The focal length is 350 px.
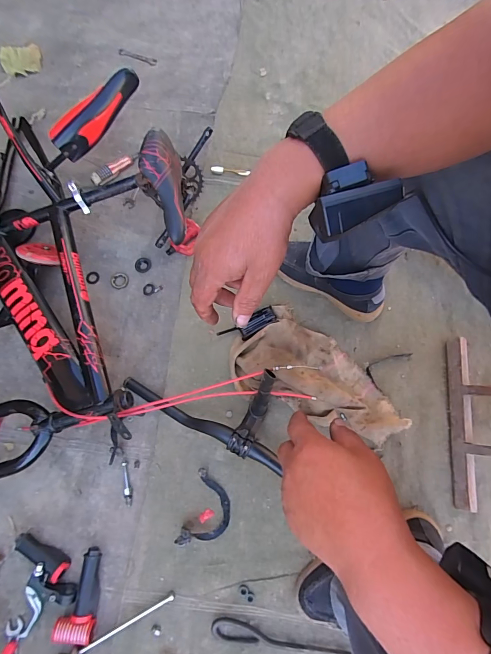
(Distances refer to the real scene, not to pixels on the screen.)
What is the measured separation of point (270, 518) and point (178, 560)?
17.9 cm

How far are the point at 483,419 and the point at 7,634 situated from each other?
0.919 metres

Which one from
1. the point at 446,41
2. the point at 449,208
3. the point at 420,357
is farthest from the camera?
the point at 420,357

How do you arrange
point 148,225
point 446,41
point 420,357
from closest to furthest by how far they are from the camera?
1. point 446,41
2. point 420,357
3. point 148,225

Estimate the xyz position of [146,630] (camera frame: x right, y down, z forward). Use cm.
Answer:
(-16.6, 50.9, 59.1)

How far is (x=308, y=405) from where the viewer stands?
2.280 feet

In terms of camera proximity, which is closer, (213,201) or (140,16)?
(213,201)

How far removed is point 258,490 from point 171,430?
0.667ft

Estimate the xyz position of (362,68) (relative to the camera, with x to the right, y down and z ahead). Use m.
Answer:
(0.324, -0.715, 0.973)

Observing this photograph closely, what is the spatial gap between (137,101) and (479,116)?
970mm

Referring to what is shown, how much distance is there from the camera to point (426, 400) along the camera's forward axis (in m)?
0.697

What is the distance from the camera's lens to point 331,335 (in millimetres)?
737

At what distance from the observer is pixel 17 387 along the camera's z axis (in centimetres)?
71.9

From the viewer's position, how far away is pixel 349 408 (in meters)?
0.685

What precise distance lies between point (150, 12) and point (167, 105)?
397 mm

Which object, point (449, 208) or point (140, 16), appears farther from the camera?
point (140, 16)

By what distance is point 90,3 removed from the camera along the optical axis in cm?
107.1

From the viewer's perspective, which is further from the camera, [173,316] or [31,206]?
[31,206]

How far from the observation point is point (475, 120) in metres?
0.253

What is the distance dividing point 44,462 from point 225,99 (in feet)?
3.210

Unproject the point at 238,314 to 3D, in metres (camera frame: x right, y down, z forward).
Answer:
(-0.007, -0.012, 0.344)

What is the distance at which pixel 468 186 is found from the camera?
1.051 ft

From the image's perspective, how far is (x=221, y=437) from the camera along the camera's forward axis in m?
0.642
